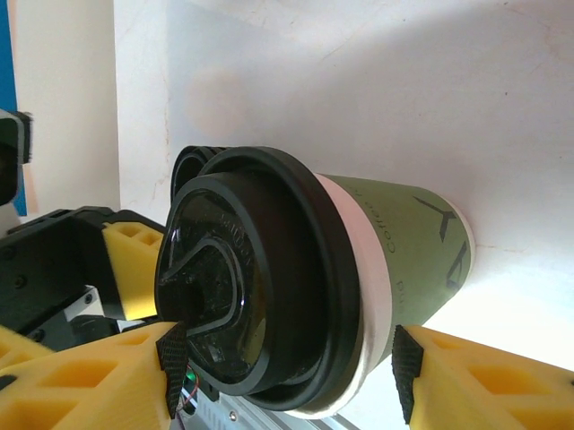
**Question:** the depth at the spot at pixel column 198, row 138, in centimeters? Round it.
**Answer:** approx. 38 cm

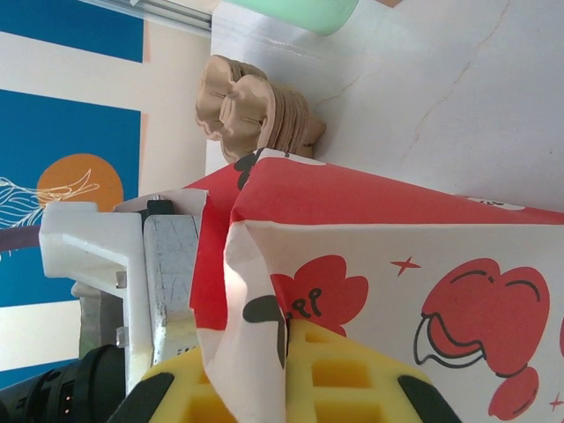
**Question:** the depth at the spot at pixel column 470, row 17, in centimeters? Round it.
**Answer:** approx. 26 cm

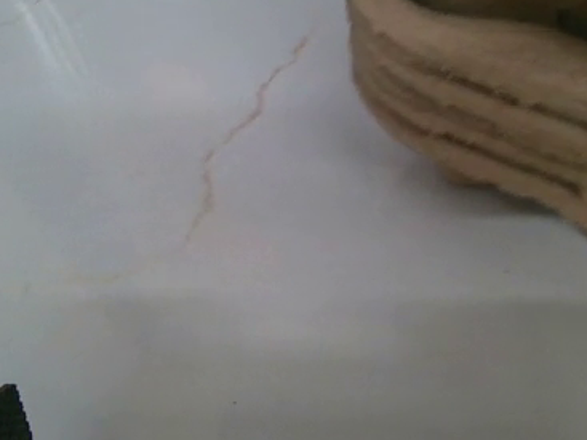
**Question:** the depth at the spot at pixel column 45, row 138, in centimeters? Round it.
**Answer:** approx. 22 cm

